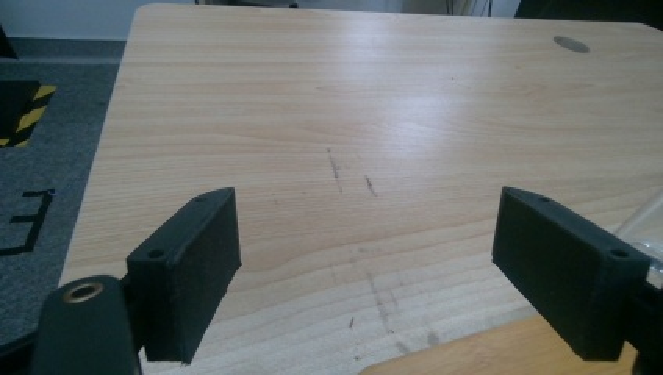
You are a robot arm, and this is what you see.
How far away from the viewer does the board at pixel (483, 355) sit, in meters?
It's about 0.148 meters away.
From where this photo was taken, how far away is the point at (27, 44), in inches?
About 49.3 inches.
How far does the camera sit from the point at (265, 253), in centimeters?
Maybe 18.2 centimeters.
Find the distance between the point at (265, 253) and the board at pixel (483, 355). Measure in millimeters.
Looks like 115 millimeters.
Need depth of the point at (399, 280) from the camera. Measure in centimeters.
Maybe 18.2 centimeters.
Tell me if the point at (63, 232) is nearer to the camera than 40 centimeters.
Nope
